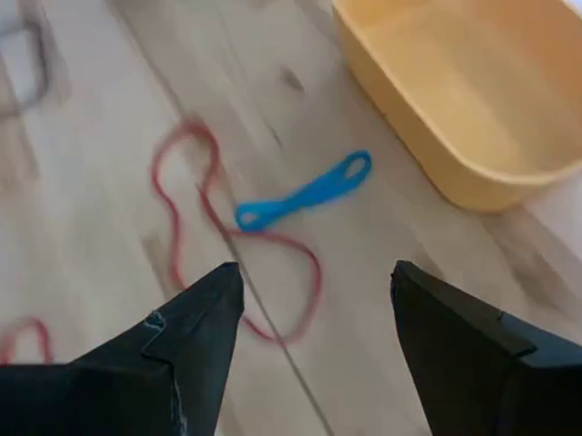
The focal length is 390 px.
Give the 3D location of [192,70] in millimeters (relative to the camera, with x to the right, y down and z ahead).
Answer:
(-67, -100, 266)

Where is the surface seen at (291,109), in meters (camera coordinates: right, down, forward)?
(0.000, -0.067, 0.242)

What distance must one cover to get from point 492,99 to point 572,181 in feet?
0.194

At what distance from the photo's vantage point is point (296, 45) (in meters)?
0.259

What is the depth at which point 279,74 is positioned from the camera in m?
0.253

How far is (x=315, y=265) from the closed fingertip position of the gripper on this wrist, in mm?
98

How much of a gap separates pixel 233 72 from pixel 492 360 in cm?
23.9

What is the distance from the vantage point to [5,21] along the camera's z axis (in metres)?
0.317

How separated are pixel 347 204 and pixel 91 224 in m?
0.154

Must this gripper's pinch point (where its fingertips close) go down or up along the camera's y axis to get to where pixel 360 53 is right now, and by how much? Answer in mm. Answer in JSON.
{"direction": "up", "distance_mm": 98}

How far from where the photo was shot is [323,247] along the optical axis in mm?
210

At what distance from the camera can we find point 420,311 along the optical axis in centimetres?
8.8

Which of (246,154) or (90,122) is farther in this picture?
(90,122)

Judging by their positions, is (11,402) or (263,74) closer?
(11,402)

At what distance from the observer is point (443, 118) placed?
0.723 ft

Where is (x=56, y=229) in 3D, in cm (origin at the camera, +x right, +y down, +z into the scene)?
(-14.5, 0.7, 24.1)

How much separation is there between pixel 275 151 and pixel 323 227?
0.055 metres

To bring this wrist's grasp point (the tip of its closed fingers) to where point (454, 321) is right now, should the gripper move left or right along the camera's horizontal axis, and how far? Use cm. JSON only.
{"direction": "right", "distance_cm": 2.2}

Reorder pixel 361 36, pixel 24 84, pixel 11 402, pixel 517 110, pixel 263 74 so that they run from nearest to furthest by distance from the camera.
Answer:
pixel 11 402, pixel 361 36, pixel 517 110, pixel 263 74, pixel 24 84

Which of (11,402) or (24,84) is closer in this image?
(11,402)

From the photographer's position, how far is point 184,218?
22.9 centimetres

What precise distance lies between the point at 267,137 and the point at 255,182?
3.0cm

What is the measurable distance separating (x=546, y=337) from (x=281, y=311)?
145mm

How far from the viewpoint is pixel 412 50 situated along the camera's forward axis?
23.8 centimetres

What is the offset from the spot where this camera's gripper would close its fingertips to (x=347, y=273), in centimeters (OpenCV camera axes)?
(2.0, 1.1, 9.4)

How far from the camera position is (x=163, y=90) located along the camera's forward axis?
26.4 cm

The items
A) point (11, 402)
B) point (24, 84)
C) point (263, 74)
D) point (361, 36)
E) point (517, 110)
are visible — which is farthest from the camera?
point (24, 84)
